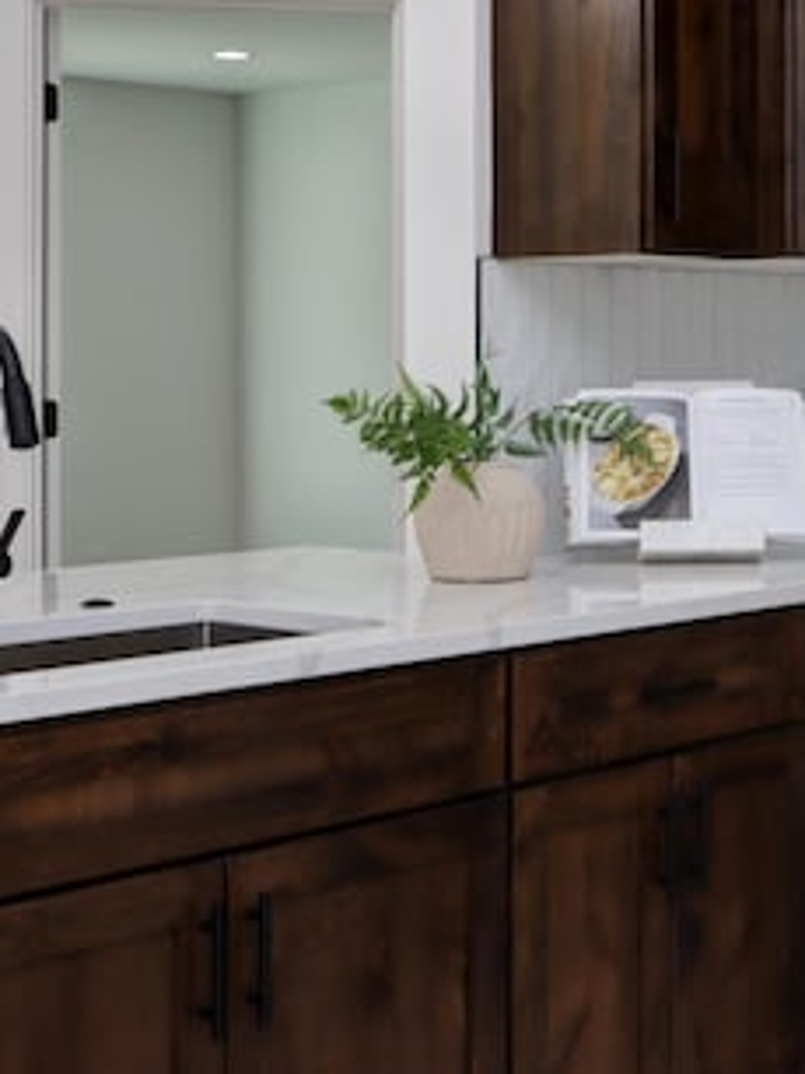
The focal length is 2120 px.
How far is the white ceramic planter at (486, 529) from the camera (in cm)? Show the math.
Endpoints: (410, 521), (545, 521)
True span ≈ 19.5 cm
Span in pixels = 545 − 410 = 135 px
Depth = focal length × true span ÷ span in pixels = 2120 × 19.5 ÷ 135 = 306.2 cm
